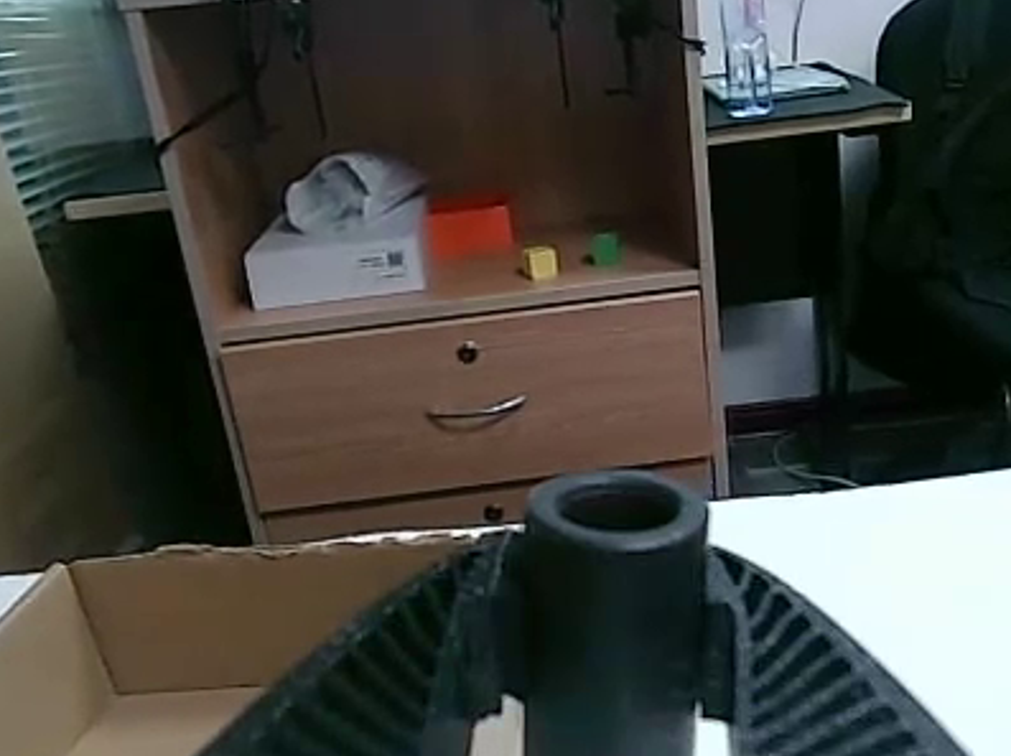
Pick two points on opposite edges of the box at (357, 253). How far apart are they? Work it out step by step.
Physical size ≈ 15.3 cm
Opposite edges: (245, 269), (422, 245)
Size in pixels = √((422 - 245)² + (269 - 245)²) = 179 px
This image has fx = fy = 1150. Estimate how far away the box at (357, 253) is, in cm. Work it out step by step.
Depth = focal length · physical size / size in pixels = 1150 · 15.3 / 179 = 98.3 cm
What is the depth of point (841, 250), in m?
1.482
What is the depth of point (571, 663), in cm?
13.0
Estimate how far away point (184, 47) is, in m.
0.954
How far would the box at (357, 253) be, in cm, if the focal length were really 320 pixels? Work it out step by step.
Depth = focal length · physical size / size in pixels = 320 · 15.3 / 179 = 27.4 cm
